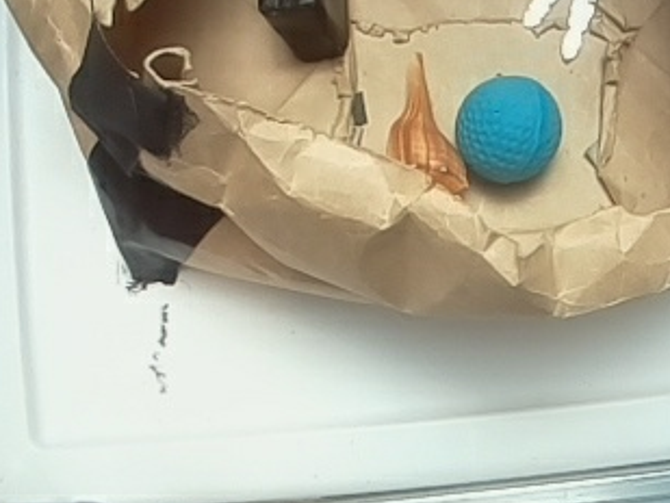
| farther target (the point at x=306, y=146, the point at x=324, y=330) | The point at x=324, y=330. |
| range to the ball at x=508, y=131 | 26.7 cm. |
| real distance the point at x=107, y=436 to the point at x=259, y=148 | 16.0 cm. |
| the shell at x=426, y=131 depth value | 28.1 cm. |
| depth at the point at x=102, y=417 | 29.5 cm. |
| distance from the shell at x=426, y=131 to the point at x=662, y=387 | 14.0 cm. |
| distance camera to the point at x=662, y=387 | 27.6 cm. |
